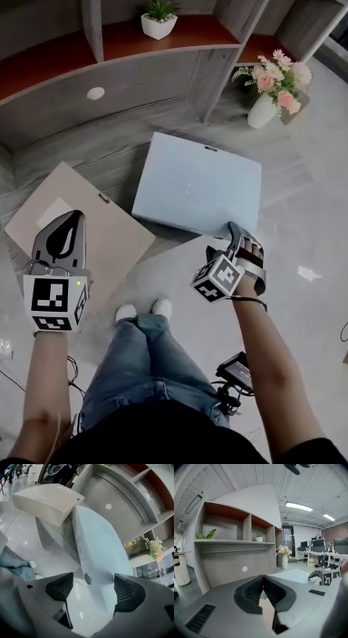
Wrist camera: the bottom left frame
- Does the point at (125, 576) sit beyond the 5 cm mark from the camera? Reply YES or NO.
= YES.
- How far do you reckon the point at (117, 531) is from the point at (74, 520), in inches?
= 16.5
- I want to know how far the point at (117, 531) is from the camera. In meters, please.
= 0.404
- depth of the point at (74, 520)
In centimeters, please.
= 15.7
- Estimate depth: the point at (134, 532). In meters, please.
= 0.297
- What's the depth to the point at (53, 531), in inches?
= 5.3
